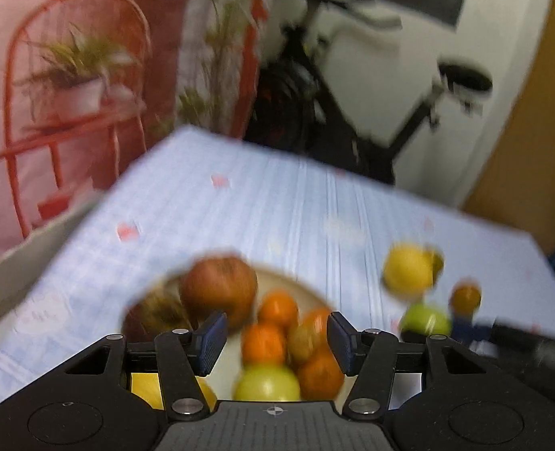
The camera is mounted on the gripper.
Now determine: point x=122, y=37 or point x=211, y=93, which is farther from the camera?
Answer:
Point x=211, y=93.
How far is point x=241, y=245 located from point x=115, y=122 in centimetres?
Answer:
About 63.1cm.
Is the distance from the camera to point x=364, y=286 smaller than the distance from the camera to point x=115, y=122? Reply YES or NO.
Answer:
YES.
